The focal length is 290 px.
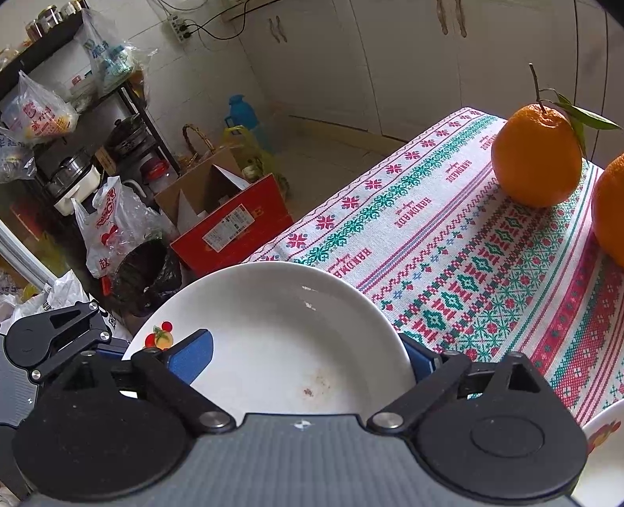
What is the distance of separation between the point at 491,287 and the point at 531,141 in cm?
10.7

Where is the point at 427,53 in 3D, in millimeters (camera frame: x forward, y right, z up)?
(717, 369, 636)

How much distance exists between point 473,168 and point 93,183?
4.096 feet

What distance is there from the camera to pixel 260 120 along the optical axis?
149.8 cm

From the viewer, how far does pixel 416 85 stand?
2.776ft

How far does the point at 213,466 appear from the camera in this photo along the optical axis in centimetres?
4.0

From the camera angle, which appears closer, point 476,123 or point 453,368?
point 453,368

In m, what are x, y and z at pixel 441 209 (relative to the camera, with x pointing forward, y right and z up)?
(0.211, 0.100, 0.035)

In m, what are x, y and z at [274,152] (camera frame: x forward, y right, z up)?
(1.515, -0.197, 0.546)

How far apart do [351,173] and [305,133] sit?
50.0 centimetres

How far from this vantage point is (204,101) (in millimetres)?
1388

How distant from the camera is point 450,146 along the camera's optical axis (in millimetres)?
256

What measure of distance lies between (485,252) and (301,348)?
137 mm

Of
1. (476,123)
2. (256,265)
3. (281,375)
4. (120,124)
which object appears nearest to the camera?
(281,375)

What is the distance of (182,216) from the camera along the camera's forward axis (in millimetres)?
862

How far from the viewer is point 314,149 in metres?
1.434

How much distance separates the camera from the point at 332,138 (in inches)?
55.44

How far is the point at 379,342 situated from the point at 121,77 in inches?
45.51

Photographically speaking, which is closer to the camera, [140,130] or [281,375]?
[281,375]

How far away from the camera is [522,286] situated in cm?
15.2

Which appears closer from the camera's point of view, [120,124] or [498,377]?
[498,377]

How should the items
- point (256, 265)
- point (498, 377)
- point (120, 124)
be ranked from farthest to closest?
point (120, 124) → point (256, 265) → point (498, 377)

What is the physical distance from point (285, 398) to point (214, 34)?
5.626 ft
